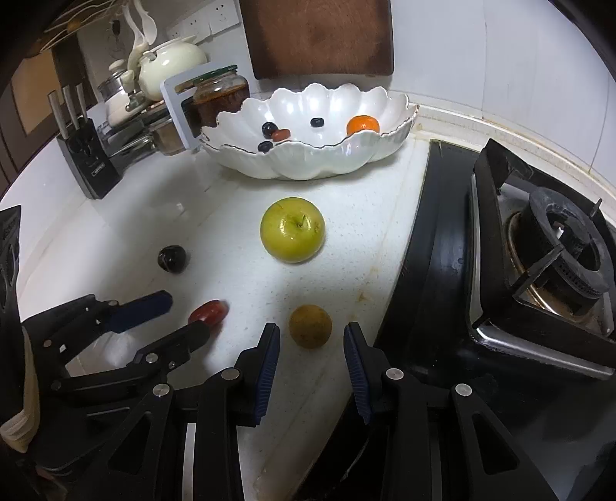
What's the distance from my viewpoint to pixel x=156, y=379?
~8.7 cm.
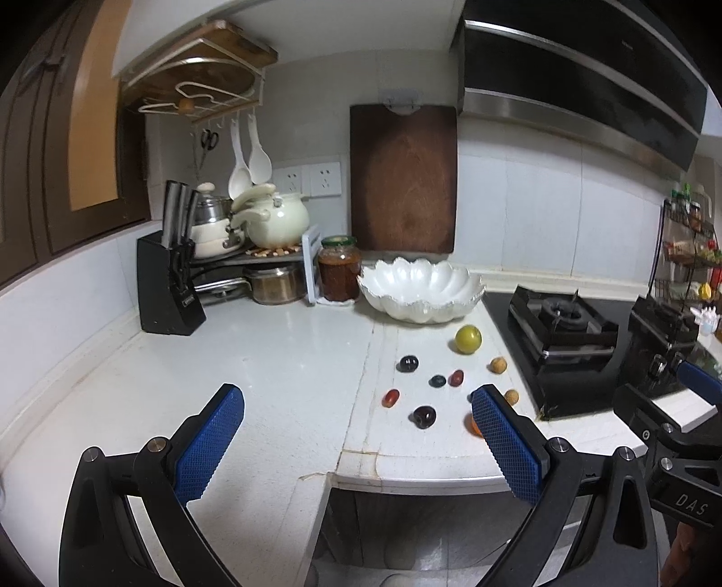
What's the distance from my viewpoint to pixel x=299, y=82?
~56.4 cm.
